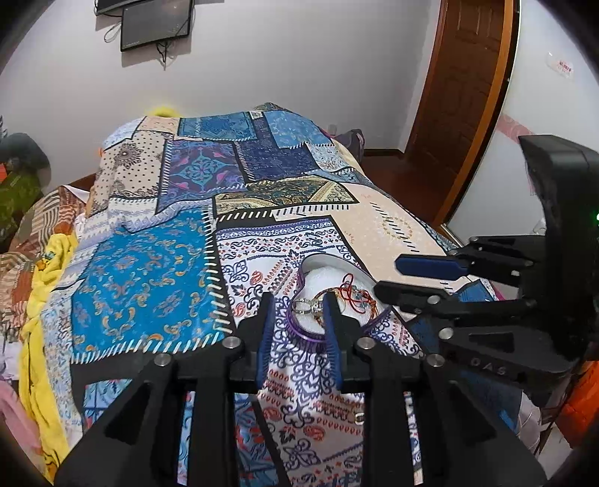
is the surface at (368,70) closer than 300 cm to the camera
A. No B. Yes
B. Yes
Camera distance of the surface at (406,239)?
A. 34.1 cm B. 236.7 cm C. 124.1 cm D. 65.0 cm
A. 34.1 cm
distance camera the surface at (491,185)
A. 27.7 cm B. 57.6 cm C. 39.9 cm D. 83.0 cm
D. 83.0 cm
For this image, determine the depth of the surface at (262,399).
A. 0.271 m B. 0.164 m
B. 0.164 m
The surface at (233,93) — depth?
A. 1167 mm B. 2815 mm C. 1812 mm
A. 1167 mm
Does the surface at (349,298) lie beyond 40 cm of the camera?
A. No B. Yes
A. No
